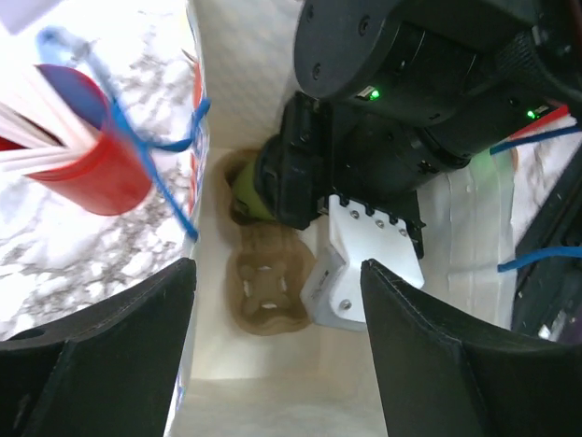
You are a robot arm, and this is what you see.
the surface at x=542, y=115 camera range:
6 inches
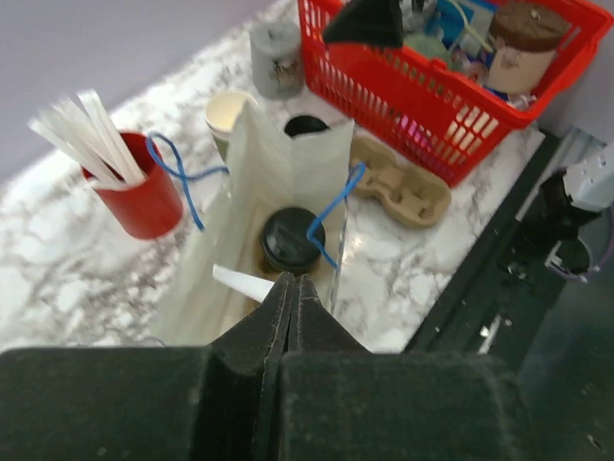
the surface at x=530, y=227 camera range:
27 inches
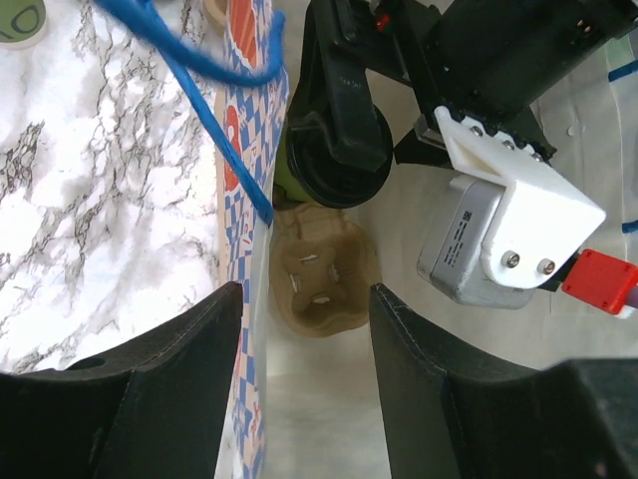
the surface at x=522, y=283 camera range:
5 inches
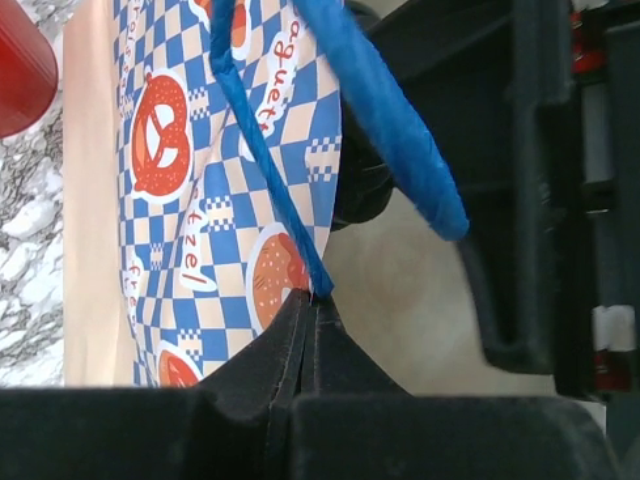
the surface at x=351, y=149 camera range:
7 inches
